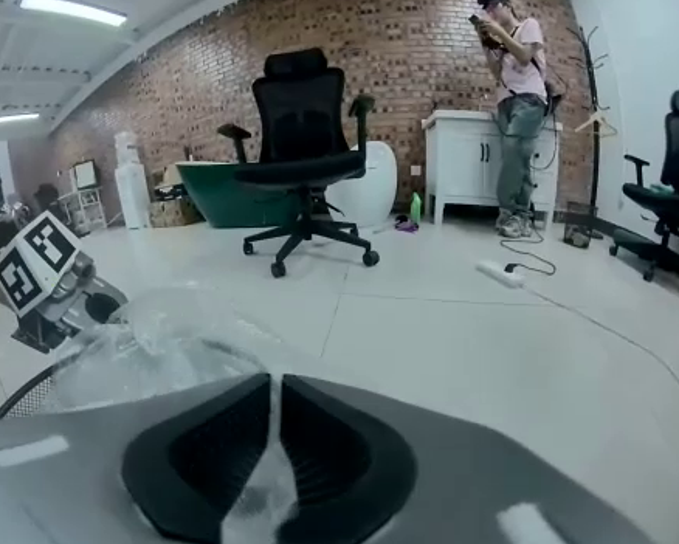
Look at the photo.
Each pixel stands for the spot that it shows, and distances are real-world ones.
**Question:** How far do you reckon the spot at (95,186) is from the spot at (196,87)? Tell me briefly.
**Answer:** Straight line: 2.51m.

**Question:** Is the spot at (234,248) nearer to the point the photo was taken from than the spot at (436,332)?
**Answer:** no

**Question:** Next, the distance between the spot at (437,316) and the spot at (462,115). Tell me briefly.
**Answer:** Just about 1.49m.

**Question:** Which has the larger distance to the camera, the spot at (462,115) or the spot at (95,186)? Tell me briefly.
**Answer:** The spot at (95,186) sits farther back.

